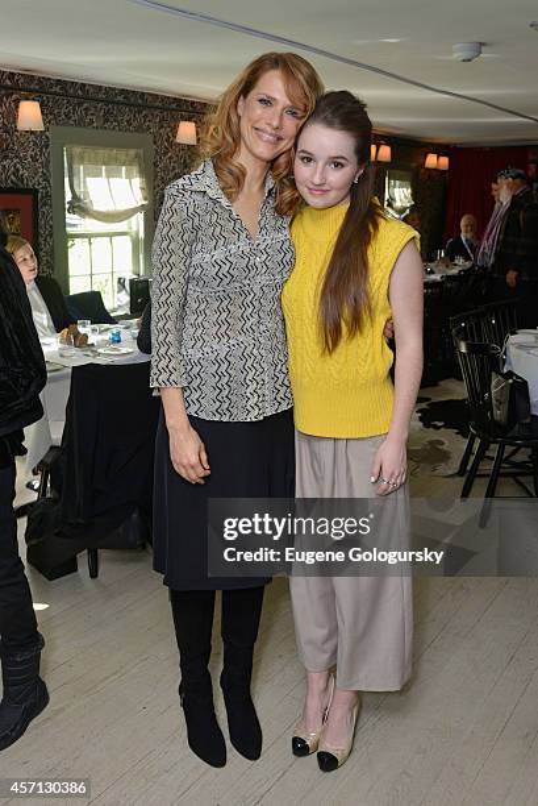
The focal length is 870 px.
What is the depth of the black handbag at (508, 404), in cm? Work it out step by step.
Edge pixels: (510, 372), (510, 429)
True size ~ 25.8 cm
Apparent size = 429 - 372 = 57 px
Distance = focal length * true size / apparent size = 870 * 25.8 / 57 = 393.8 cm
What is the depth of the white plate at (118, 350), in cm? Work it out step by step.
Edge pixels: (97, 349), (134, 351)
True size ~ 19.4 cm
Apparent size = sqrt((134 - 97)**2 + (351 - 349)**2) = 37 px
Distance = focal length * true size / apparent size = 870 * 19.4 / 37 = 456.2 cm
